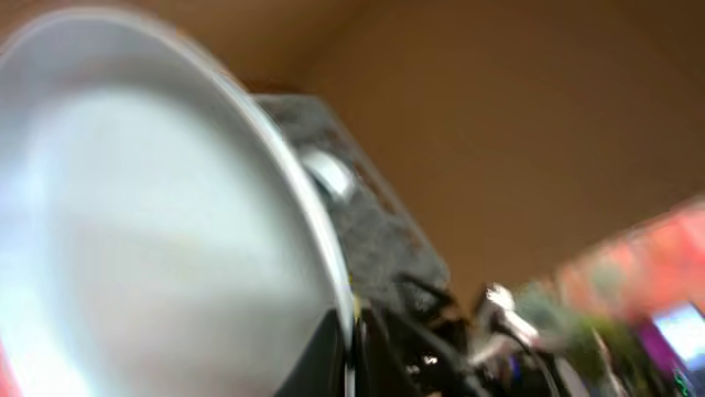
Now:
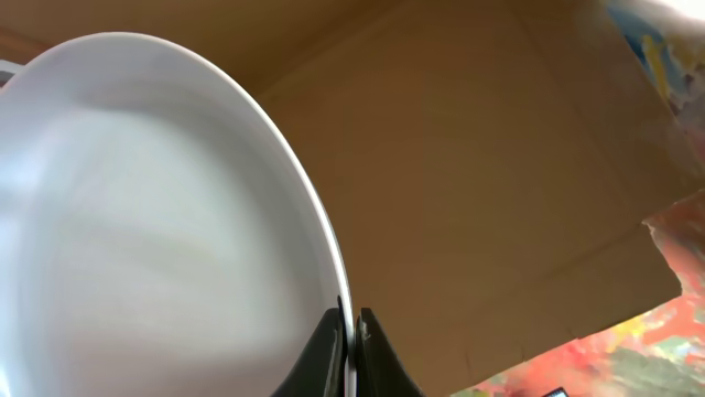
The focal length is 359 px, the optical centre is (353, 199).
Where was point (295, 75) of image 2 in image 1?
[352, 36]
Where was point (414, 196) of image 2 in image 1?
[467, 121]
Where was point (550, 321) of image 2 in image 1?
[607, 213]
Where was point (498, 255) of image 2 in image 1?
[550, 160]
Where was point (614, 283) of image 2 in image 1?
[673, 171]
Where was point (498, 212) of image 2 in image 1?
[546, 121]
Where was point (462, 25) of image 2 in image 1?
out of view
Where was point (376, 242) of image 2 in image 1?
[439, 165]
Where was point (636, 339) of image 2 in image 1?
out of view
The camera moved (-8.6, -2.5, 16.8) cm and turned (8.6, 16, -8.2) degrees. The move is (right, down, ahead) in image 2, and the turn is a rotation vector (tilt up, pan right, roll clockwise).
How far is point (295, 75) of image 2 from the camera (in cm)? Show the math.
In image 1: (352, 36)
Lens distortion: small
Corrected for the turn = (352, 36) rotated by (-8.6, -16, 8.2) degrees = (272, 88)
Parallax in x = 272 - 295 = -23 px
Pixels from centre = 272 - 353 = -81 px
Depth = (focal length * move right - pixels from centre * move ahead) / parallax = (359 * (-8.6) - (-81) * 16.8) / (-23) = (-3087.4 - (-1360.8)) / (-23) = -1726.6 / (-23) = 75.1 cm
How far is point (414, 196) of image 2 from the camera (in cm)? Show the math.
In image 1: (467, 121)
Lens distortion: small
Corrected for the turn = (467, 121) rotated by (-8.6, -16, 8.2) degrees = (368, 188)
Parallax in x = 368 - 414 = -46 px
Pixels from centre = 368 - 353 = 15 px
Depth = (focal length * move right - pixels from centre * move ahead) / parallax = (359 * (-8.6) - 15 * 16.8) / (-46) = (-3087.4 - 252) / (-46) = -3339.4 / (-46) = 72.6 cm
